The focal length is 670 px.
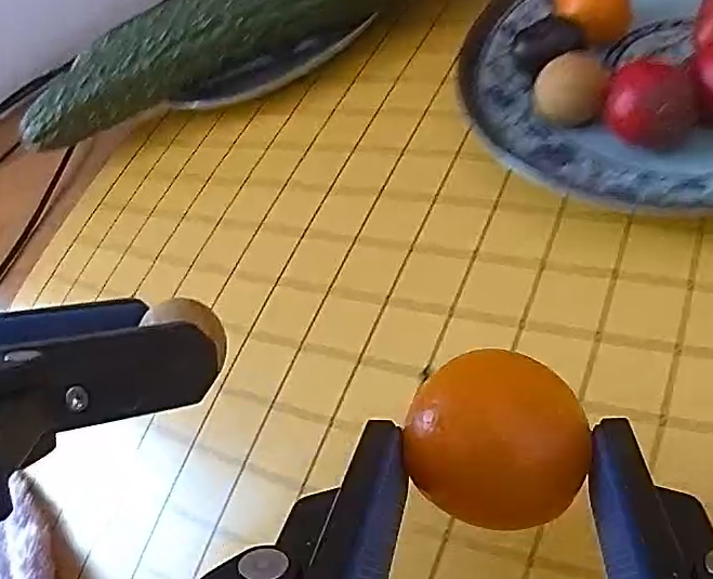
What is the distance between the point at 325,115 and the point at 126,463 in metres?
0.172

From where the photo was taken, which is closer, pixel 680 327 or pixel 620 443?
pixel 620 443

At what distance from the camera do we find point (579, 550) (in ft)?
0.493

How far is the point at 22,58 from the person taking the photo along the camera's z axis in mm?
463

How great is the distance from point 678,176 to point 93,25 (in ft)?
1.452

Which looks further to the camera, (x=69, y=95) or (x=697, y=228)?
(x=69, y=95)

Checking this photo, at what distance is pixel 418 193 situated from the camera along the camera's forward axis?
0.244 m

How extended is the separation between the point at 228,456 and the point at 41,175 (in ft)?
0.898

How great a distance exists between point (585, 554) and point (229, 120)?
10.35 inches

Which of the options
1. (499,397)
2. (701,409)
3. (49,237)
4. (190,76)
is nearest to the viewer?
(499,397)

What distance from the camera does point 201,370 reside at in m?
0.147

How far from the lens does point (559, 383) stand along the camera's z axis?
11.7cm

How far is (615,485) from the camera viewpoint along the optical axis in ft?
0.305

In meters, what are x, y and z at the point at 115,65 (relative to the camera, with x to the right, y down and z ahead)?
(-0.127, -0.110, 0.310)

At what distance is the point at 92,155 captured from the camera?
37.3 cm

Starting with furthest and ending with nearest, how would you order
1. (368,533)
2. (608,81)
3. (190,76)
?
1. (190,76)
2. (608,81)
3. (368,533)

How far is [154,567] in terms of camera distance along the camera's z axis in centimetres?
19.6

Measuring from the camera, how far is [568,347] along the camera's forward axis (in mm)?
184

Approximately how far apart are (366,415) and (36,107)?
0.862 ft

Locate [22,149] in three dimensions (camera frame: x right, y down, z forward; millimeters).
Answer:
(-247, -95, 432)

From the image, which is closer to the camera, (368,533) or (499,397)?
(368,533)

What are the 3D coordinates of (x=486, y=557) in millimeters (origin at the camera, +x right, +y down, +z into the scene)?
(31, 70, 160)

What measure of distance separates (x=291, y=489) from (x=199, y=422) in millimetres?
47
